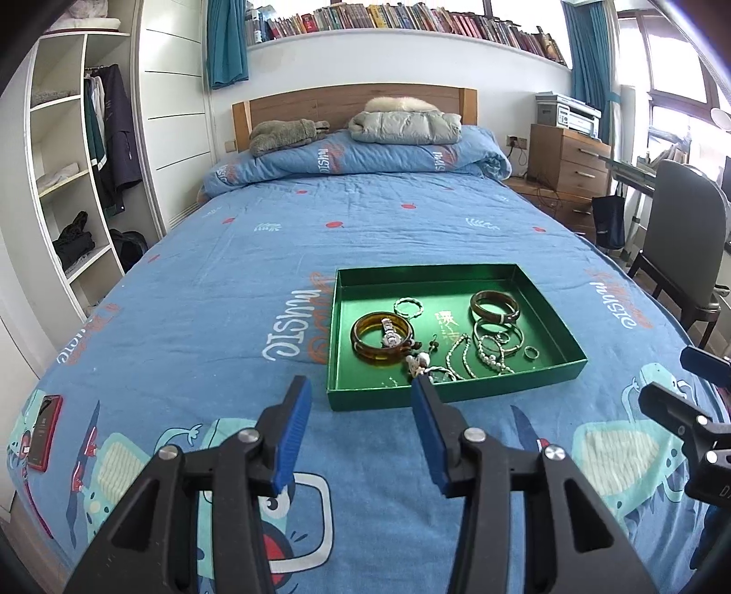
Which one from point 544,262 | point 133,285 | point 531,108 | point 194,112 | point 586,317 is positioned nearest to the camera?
point 586,317

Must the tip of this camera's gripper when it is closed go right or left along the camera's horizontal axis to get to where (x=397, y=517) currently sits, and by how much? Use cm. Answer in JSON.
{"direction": "right", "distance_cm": 3.0}

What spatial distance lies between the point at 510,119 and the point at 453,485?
2137 mm

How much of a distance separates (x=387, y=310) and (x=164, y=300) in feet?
1.418

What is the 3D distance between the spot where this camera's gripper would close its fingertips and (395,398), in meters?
0.141

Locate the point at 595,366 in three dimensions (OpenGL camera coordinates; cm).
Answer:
(31.2, -7.8, -27.2)

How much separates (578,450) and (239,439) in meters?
0.308

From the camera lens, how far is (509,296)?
1.219 ft

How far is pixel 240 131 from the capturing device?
4.742 ft

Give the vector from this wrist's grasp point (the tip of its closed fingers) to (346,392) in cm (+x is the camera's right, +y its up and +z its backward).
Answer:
(-1.3, -4.3, -11.8)

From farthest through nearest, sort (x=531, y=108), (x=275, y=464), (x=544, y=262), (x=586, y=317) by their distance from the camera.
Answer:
1. (x=531, y=108)
2. (x=544, y=262)
3. (x=586, y=317)
4. (x=275, y=464)

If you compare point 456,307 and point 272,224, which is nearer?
point 456,307

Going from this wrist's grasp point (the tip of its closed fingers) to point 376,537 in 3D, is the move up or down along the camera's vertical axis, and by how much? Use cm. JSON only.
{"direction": "down", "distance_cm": 15.1}

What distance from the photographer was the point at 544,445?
209 millimetres

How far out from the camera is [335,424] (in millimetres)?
258

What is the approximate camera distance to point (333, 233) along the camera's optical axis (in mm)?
622

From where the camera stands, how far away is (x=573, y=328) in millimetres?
333

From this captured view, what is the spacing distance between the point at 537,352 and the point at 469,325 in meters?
0.099

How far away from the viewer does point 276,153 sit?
3.832ft

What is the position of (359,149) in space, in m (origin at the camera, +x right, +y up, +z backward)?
(-0.012, 0.740, -1.162)

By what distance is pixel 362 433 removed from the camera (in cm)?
24.9

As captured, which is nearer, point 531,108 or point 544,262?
point 544,262

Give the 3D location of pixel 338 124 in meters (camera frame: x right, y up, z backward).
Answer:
(-0.145, 1.131, -1.461)

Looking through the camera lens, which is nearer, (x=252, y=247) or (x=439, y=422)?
(x=439, y=422)

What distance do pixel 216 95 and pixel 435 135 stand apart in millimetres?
1497

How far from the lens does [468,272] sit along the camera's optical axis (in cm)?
42.3

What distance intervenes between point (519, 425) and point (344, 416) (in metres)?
0.179
